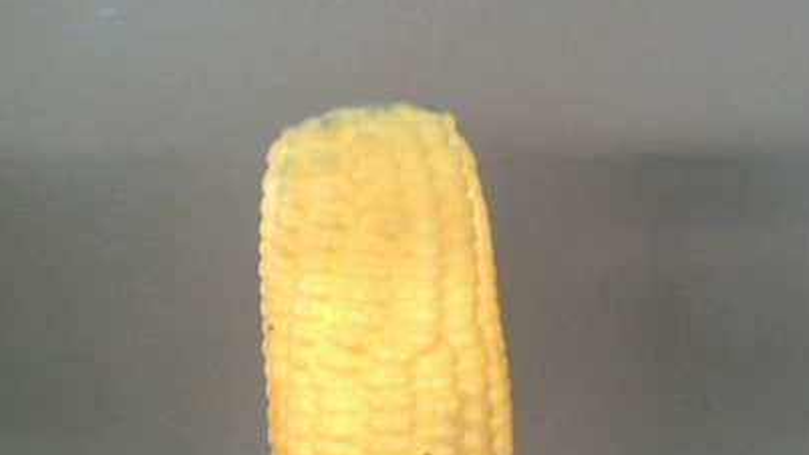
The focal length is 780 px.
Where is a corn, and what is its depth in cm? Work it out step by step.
Location: (389, 391)
Edges: (271, 443), (510, 429)
Apparent size = √((510 − 271)² + (443 − 429)²) = 239 px
Real size ≈ 4.2 cm
Distance = focal length × real size / apparent size = 780 × 4.2 / 239 = 13.7 cm
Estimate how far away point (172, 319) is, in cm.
32.8
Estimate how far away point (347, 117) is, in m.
0.134
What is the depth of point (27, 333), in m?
0.329
